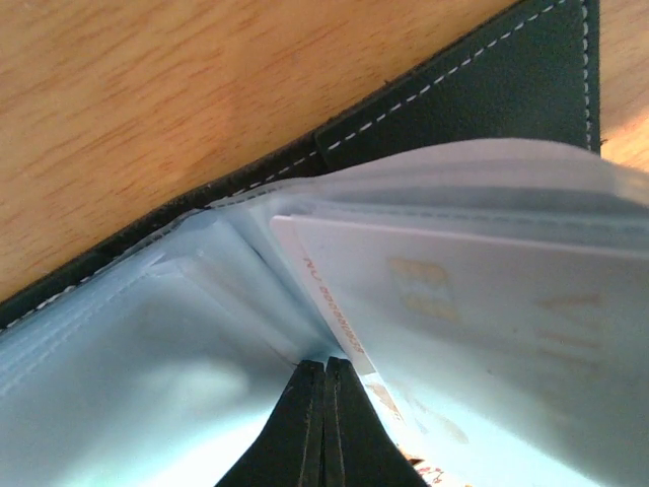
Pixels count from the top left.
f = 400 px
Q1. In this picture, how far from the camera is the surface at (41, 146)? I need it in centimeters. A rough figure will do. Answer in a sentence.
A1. Along the camera's viewing axis, the surface at (41, 146) is 6 centimeters out.

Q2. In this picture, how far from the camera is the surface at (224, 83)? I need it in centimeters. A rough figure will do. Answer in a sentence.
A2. Along the camera's viewing axis, the surface at (224, 83) is 6 centimeters out.

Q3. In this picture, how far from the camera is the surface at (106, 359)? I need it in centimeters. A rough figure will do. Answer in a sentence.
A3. Along the camera's viewing axis, the surface at (106, 359) is 7 centimeters out.

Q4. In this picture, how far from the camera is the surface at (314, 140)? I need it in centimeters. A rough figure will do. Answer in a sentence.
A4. Along the camera's viewing axis, the surface at (314, 140) is 7 centimeters out.

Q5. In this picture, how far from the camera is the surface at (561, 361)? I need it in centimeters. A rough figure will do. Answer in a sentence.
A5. Along the camera's viewing axis, the surface at (561, 361) is 5 centimeters out.

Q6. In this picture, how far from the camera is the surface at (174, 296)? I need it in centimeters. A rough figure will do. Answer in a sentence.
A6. Along the camera's viewing axis, the surface at (174, 296) is 7 centimeters out.

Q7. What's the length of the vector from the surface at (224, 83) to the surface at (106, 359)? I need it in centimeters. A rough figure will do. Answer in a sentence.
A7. Measured point to point, the surface at (224, 83) and the surface at (106, 359) are 5 centimeters apart.

